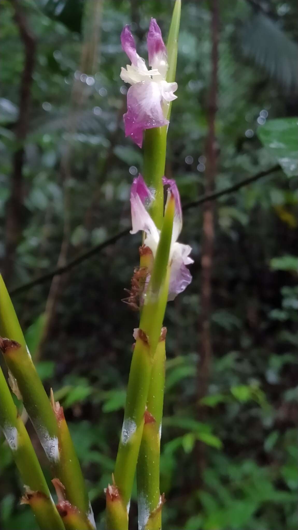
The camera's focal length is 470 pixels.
Give an estimate of the distance between the curled petal tip at (155,44) and the purple petal at (141,211). 0.05 m
The curled petal tip at (155,44) and the pink and white flower at (146,84): which is the larger item? the pink and white flower
Could you tell me the width of the pink and white flower at (146,84)? 0.02 m
Depth to the pink and white flower at (146,84), please. 0.14 m
What is the longest dimension of the purple petal at (141,211)? 0.02 m
The purple petal at (141,211) — depth? 0.14 m
How far does the curled petal tip at (155,44) lie from the point of view of this shot? 0.15 m
